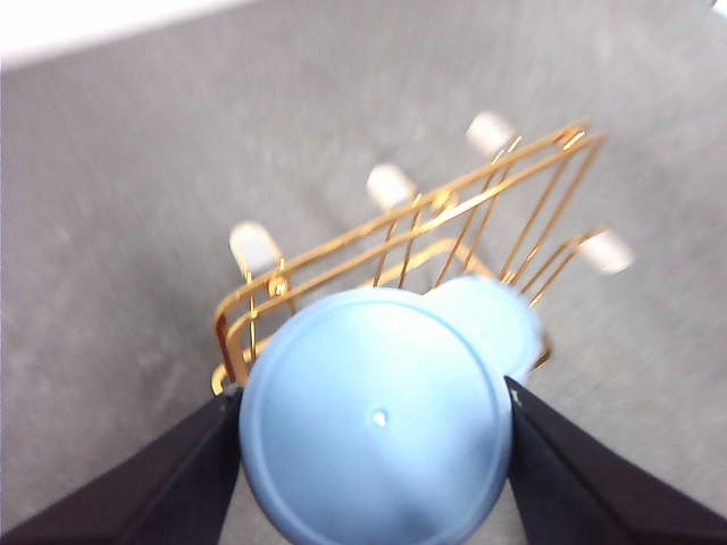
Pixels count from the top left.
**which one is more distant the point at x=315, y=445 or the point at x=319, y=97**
The point at x=319, y=97.

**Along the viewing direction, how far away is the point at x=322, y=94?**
0.555 meters.

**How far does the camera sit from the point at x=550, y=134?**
0.561 meters.

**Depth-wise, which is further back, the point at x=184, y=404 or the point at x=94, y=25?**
The point at x=94, y=25.

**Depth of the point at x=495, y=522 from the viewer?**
0.337 meters.

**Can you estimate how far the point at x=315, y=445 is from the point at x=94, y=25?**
0.598 meters.

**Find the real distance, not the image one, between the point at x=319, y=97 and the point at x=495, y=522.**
0.434 meters.

